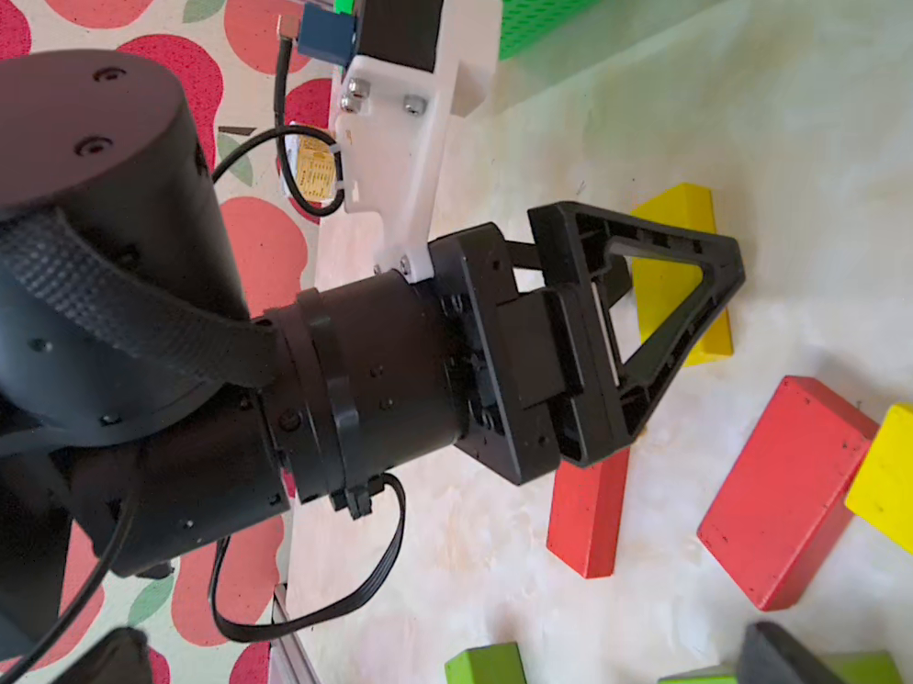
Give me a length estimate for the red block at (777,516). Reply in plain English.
From one end to the other, the red block at (777,516) is roughly 6.2cm.
